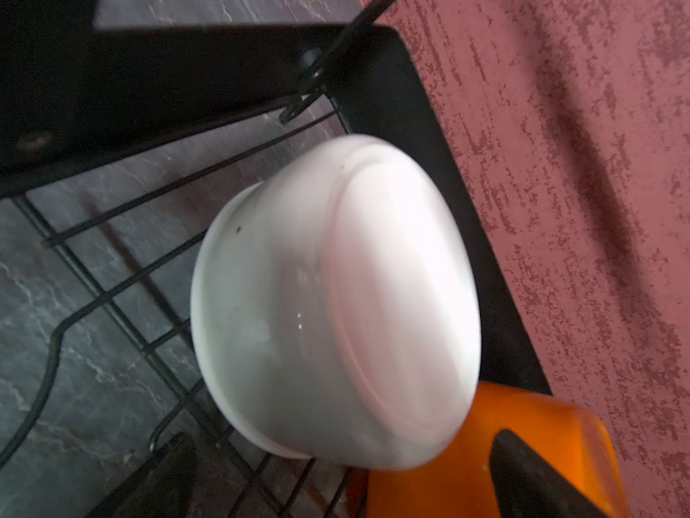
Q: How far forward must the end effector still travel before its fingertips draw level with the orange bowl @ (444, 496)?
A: 0.8 centimeters along the approach axis.
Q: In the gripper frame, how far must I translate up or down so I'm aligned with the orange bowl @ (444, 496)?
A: Move the gripper 3.5 centimeters down.
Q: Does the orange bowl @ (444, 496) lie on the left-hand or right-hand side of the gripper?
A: Right, as far as I can tell.
